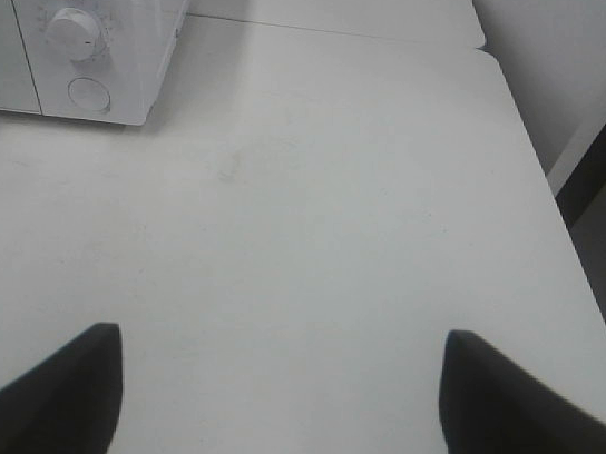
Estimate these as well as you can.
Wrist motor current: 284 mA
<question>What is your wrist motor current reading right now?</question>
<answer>284 mA</answer>
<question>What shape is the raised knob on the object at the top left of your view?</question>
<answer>The knob is round.</answer>
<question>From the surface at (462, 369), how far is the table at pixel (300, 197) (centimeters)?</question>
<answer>The distance is about 37.7 centimeters.</answer>
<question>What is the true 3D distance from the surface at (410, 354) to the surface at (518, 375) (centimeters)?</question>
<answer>It's about 30.0 centimeters.</answer>
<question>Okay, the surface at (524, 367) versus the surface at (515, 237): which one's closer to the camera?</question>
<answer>The surface at (524, 367) is closest.</answer>
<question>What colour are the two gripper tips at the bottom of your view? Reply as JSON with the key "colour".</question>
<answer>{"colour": "black"}</answer>
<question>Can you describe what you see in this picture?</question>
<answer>I see a mostly bare, pale surface with a grey object bearing a round knob at the top left and two dark gripper tips at the bottom.</answer>
